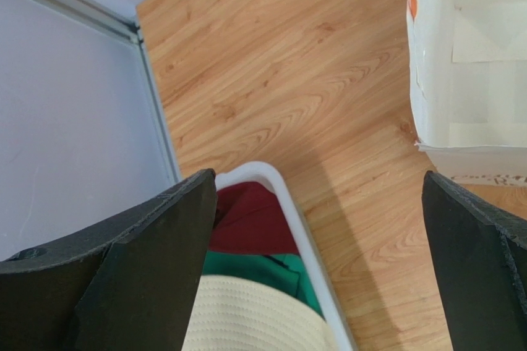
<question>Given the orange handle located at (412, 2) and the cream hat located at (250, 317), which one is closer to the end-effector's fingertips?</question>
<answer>orange handle</answer>
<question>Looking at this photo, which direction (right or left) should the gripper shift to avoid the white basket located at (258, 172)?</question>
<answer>right</answer>
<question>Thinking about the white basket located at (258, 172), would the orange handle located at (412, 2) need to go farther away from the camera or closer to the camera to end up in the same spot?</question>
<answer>farther</answer>
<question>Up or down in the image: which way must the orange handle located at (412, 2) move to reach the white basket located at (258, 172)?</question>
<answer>down</answer>
